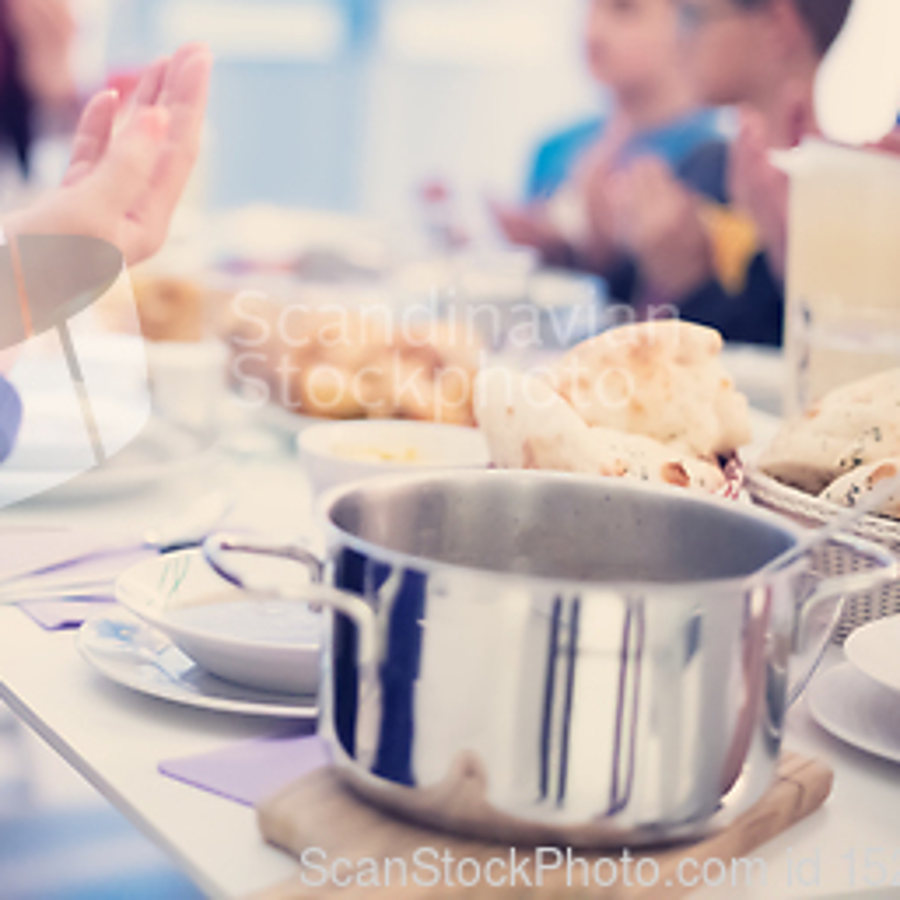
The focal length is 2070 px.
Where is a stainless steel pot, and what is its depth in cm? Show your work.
Position in the image: (558, 653)
Edges: (208, 555), (810, 674)
Size in the image = √((810 − 208)² + (674 − 555)²) = 614 px
Real size ≈ 27.7 cm
Depth = focal length × real size / size in the image = 2070 × 27.7 / 614 = 93.4 cm
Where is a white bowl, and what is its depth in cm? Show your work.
Position in the image: (229, 621)
Edges: (124, 572), (320, 663)
Size in the image = √((320 − 124)² + (663 − 572)²) = 216 px
Real size ≈ 12.0 cm
Depth = focal length × real size / size in the image = 2070 × 12.0 / 216 = 115.0 cm
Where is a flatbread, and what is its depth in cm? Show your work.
Position in the image: (572, 439)
Edges: (474, 400), (719, 488)
Size in the image = √((719 − 474)² + (488 − 400)²) = 260 px
Real size ≈ 15.4 cm
Depth = focal length × real size / size in the image = 2070 × 15.4 / 260 = 122.6 cm
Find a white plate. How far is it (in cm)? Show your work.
Position in the image: (173, 670)
Edges: (78, 632), (313, 716)
Size in the image = √((313 − 78)² + (716 − 632)²) = 250 px
Real size ≈ 14.0 cm
Depth = focal length × real size / size in the image = 2070 × 14.0 / 250 = 115.9 cm
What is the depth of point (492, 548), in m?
1.081
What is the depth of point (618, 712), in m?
0.913
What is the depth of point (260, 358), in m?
1.801
